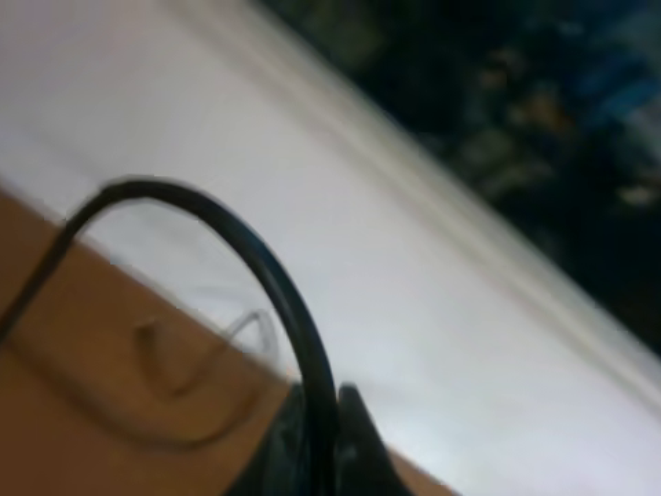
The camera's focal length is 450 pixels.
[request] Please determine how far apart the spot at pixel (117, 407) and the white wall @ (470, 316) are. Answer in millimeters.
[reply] 426
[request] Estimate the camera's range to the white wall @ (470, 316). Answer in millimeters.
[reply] 503
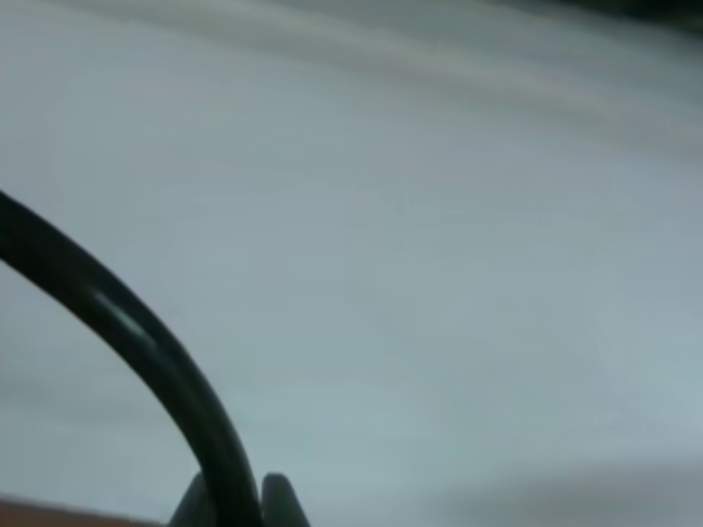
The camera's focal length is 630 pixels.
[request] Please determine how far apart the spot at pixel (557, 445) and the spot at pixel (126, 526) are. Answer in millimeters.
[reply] 307
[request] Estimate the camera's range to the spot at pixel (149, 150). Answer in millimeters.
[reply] 270
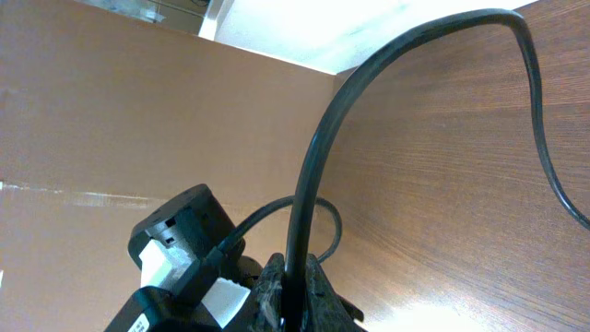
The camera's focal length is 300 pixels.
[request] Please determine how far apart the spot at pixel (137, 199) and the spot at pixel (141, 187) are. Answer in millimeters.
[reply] 29
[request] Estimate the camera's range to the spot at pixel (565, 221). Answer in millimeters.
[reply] 348
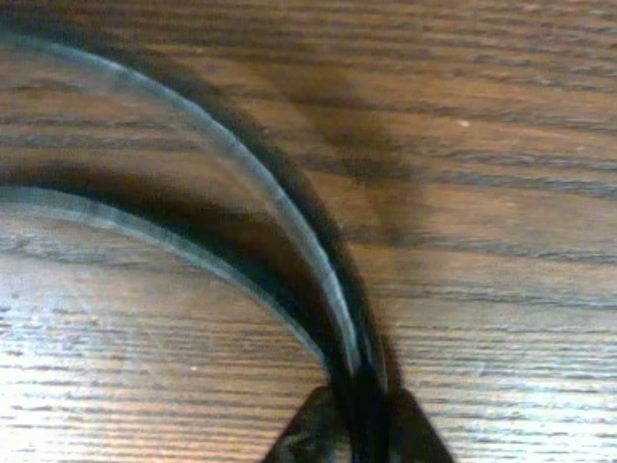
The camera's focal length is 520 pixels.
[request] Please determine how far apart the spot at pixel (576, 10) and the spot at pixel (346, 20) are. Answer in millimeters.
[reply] 37
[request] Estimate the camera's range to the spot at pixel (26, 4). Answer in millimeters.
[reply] 89
